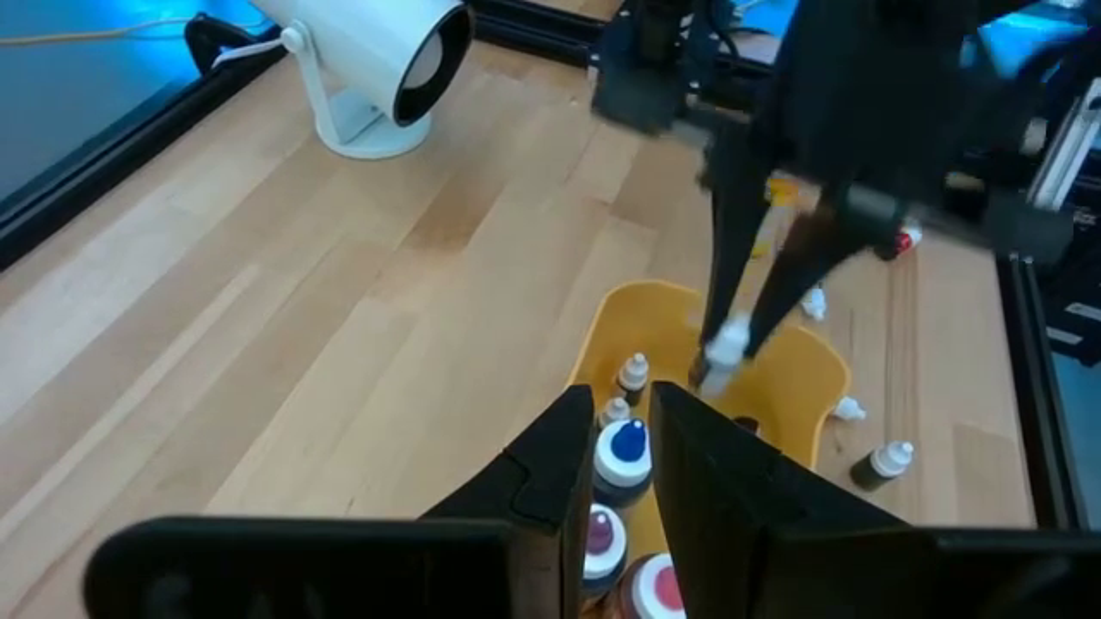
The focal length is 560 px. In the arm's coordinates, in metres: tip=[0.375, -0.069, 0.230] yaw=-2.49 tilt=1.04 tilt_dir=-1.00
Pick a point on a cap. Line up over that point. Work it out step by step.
Cap: at (637, 368)
Where the gripper would land: below the picture
Error right in the picture ≈ 0.064 m
Error up in the picture ≈ 0.138 m
Picture right, in the arm's axes = (cos(yaw), sin(yaw)) = (cos(-2.49), sin(-2.49)) = (-0.795, -0.606)
Picture up, in the arm's axes = (-sin(yaw), cos(yaw)) = (0.606, -0.795)
Move = error right · picture right + error up · picture up = 0.064 · (-0.795, -0.606) + 0.138 · (0.606, -0.795) = (0.033, -0.148) m
Goal = tip + move = (0.375, -0.069) + (0.033, -0.148) = (0.408, -0.217) m
Distance to move = √(0.033² + (-0.148)²) = 0.152 m
Lined up already (within 0.02 m)? 0.152 ≥ 0.02, so no
